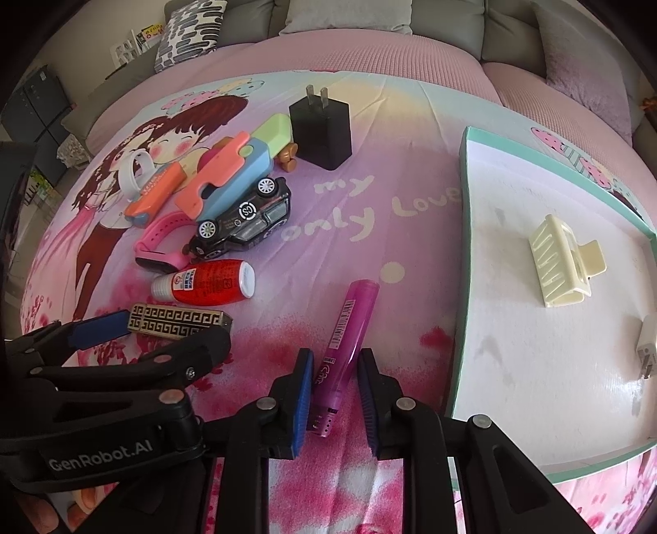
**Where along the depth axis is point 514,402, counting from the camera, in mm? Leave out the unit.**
103

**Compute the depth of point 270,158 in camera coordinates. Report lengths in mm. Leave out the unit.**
148

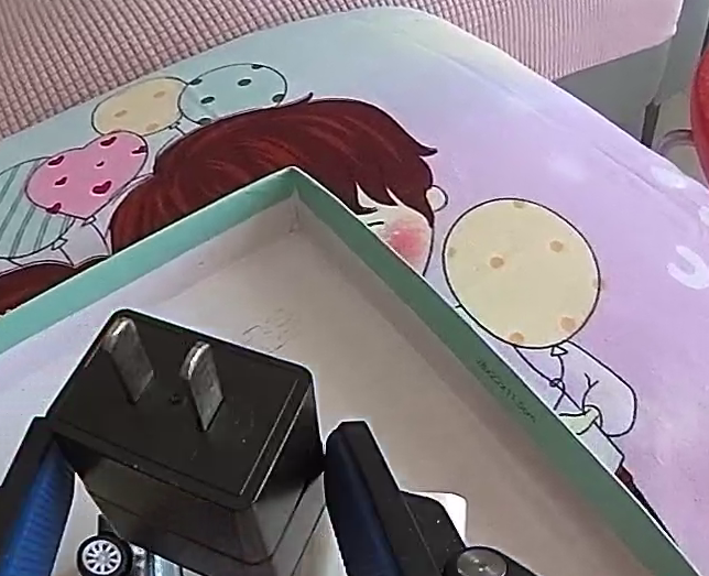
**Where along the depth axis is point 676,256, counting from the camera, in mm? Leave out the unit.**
248

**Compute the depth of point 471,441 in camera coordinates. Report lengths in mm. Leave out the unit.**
209

